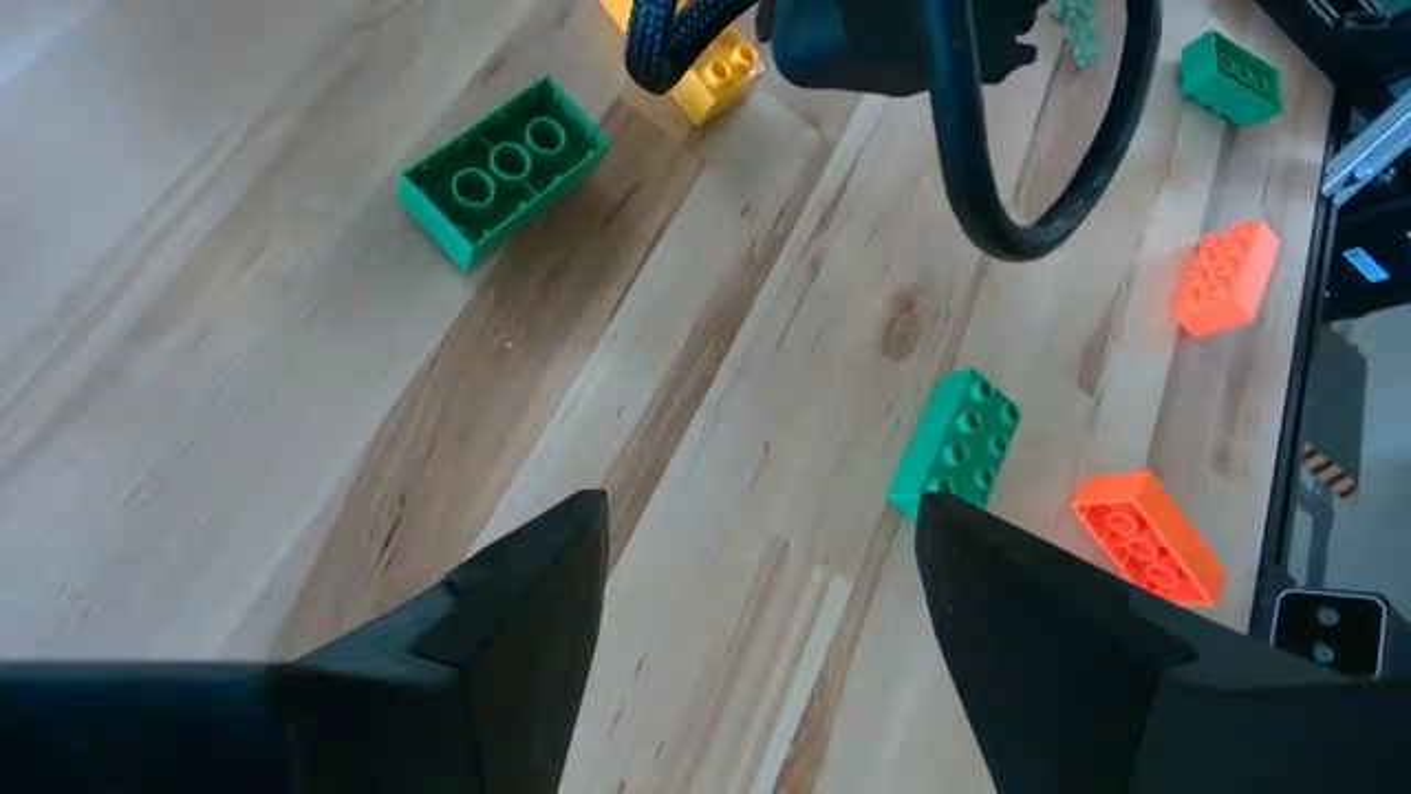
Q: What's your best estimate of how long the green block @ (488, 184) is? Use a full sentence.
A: A ruler laid along the green block @ (488, 184) would read about 6.7 cm.
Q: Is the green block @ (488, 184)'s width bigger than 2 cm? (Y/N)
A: Y
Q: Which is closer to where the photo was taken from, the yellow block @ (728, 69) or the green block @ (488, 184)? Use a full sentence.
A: For the yellow block @ (728, 69) versus the green block @ (488, 184), closer to the camera is the green block.
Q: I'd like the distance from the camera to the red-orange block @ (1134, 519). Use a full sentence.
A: From where the picture was taken, the red-orange block @ (1134, 519) is about 31.3 cm away.
